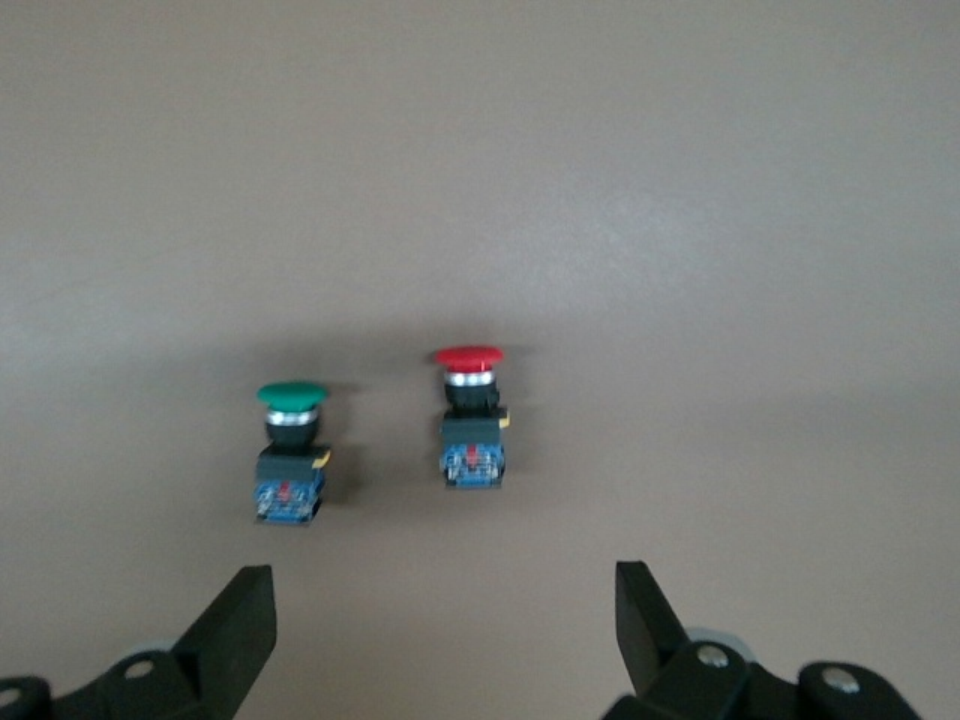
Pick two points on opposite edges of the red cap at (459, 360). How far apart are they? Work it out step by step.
Physical size ≈ 3.6 cm
Endpoints: (437, 360), (500, 360)
Apparent size = 500 - 437 = 63 px
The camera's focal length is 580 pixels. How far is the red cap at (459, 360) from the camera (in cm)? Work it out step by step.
Distance = focal length × physical size / apparent size = 580 × 3.6 / 63 = 33.1 cm
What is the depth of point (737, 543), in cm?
36.2
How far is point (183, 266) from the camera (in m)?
0.351
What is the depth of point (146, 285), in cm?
35.3
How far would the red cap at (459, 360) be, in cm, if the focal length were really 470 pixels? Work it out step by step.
Distance = focal length × physical size / apparent size = 470 × 3.6 / 63 = 26.9 cm
